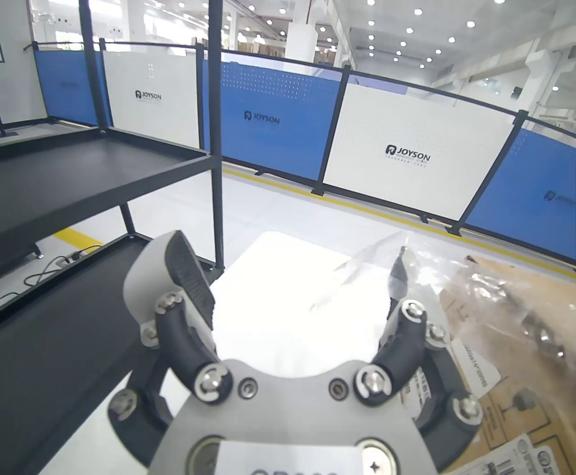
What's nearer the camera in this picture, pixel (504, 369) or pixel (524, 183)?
pixel (504, 369)

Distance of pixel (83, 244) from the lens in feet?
4.0

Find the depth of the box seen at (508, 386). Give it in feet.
0.4

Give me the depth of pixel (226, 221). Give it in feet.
5.5

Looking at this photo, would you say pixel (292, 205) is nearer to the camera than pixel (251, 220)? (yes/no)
no

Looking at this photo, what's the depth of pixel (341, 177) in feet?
7.6

